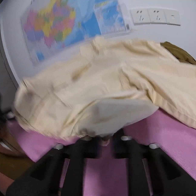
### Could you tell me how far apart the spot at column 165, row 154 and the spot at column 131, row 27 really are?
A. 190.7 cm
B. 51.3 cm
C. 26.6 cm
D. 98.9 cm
B

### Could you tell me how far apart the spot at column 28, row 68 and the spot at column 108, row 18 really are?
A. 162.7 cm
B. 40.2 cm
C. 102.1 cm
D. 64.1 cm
C

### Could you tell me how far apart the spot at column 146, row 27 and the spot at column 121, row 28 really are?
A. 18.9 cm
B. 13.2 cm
B

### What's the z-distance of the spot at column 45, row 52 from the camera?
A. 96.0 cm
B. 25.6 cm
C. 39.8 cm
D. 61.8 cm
D

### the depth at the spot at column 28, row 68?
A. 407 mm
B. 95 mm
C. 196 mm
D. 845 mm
D

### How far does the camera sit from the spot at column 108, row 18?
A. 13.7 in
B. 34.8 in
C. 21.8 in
A

